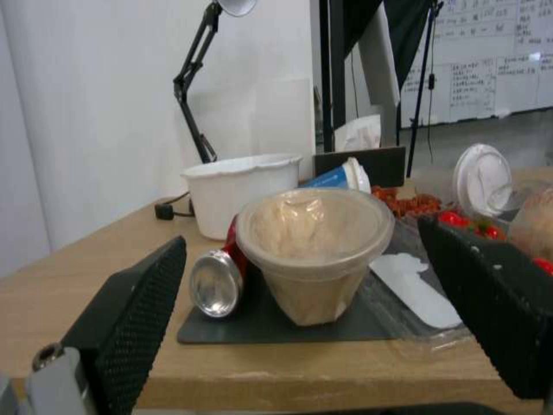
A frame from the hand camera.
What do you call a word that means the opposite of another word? It is called an antonym.
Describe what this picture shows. Two dark gripper fingers reach toward a lidded takeaway-style bowl on a dark mat on a wooden table, with a can lying on its side, a white tub, a lamp and other food packaging around it, and a whiteboard in the background.
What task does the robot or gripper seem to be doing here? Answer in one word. Grasping
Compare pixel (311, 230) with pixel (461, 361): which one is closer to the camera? pixel (461, 361)
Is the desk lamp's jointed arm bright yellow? No, the lamp's jointed arm is black.
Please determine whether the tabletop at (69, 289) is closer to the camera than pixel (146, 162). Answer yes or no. yes
